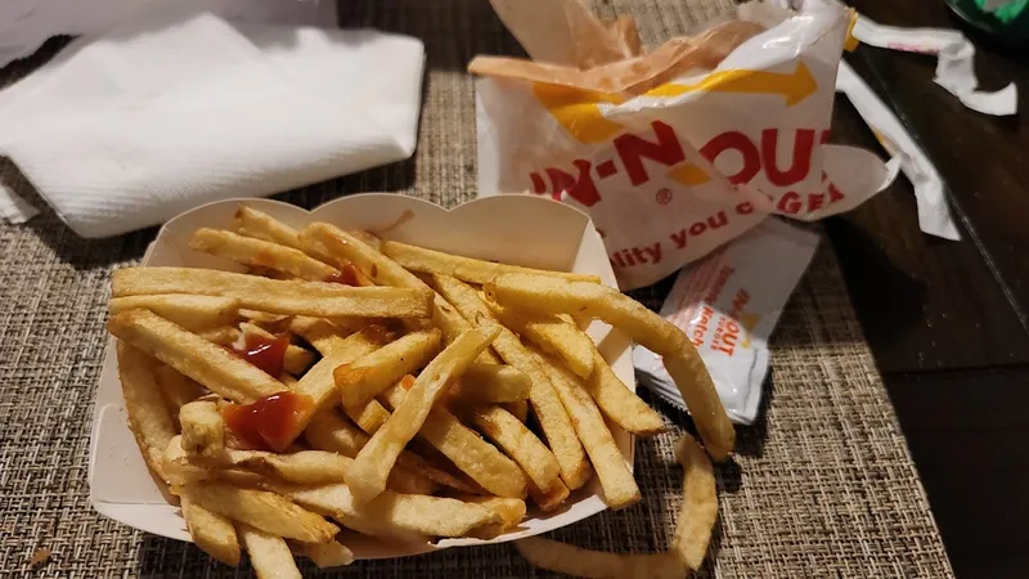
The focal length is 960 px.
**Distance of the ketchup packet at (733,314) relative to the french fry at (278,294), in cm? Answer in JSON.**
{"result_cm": 14.7}

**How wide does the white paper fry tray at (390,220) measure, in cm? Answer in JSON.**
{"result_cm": 10.7}

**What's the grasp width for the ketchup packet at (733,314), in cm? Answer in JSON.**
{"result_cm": 3.5}

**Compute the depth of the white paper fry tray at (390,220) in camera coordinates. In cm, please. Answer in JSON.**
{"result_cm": 28.8}

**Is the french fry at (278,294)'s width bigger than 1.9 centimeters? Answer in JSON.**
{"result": false}

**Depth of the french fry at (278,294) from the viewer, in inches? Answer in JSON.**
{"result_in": 10.0}

